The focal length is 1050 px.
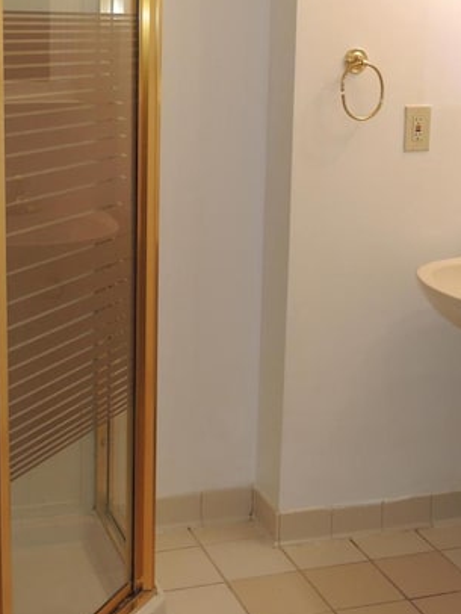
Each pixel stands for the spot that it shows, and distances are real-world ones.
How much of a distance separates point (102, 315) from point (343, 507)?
3.95 feet

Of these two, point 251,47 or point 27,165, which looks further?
point 251,47

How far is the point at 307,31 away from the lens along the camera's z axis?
288 centimetres

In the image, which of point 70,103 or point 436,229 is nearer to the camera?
point 70,103

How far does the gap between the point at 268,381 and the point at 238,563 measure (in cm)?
53

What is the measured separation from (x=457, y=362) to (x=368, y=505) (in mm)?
518

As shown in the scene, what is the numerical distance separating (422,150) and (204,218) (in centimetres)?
67

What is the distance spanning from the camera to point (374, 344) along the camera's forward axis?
321cm

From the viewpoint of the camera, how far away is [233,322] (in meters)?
3.22

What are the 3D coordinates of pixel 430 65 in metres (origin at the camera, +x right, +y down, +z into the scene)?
(0.58, -0.70, 3.04)

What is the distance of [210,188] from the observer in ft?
10.2

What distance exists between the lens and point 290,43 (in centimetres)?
290

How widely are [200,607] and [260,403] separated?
0.66m

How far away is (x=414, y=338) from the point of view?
10.7 feet

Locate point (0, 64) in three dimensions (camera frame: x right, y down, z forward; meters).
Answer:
(-0.44, -0.46, 1.95)

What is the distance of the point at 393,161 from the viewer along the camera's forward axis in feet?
10.1

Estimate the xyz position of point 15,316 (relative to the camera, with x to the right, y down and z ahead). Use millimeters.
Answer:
(-441, 20, 2157)

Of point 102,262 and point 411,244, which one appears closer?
point 102,262

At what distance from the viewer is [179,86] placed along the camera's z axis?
2982 millimetres

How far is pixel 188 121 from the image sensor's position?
9.91ft

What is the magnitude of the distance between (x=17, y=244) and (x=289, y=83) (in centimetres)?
113
